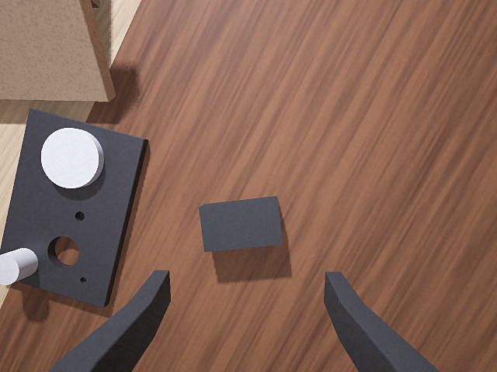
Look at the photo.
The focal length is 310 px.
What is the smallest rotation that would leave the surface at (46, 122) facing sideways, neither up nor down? 90 degrees.
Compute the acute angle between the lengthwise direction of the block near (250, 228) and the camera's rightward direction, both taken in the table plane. 7 degrees.
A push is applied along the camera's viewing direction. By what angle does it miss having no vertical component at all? 84 degrees.
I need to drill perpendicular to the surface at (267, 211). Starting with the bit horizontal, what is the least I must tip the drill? 90 degrees.
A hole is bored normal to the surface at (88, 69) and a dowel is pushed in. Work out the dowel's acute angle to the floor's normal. 33 degrees.
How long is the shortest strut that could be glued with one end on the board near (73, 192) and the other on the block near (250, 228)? 6 centimeters.
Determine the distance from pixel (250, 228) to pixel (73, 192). 14 centimeters.
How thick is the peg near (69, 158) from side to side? 4 centimeters.
